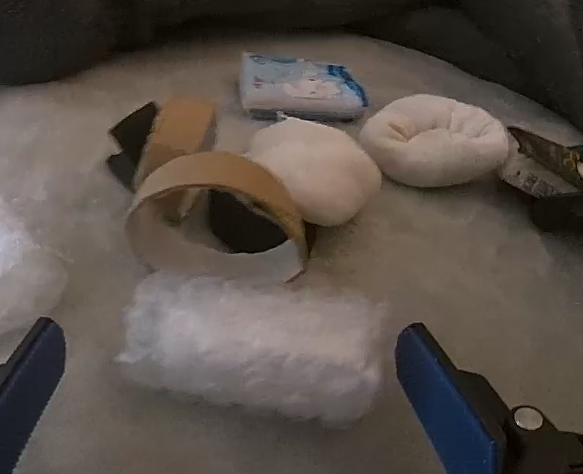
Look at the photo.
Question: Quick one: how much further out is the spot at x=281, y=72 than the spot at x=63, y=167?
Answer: 72 millimetres, approximately.

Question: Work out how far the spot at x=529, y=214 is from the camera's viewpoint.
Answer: Around 206 millimetres.

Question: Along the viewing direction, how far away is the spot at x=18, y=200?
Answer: Somewhere near 151 millimetres.

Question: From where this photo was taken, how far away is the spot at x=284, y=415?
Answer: Roughly 111 millimetres.

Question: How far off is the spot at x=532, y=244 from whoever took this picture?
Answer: Roughly 190 millimetres.

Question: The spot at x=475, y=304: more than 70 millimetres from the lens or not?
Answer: yes

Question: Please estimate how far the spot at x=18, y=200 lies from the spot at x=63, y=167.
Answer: Looks like 27 millimetres.

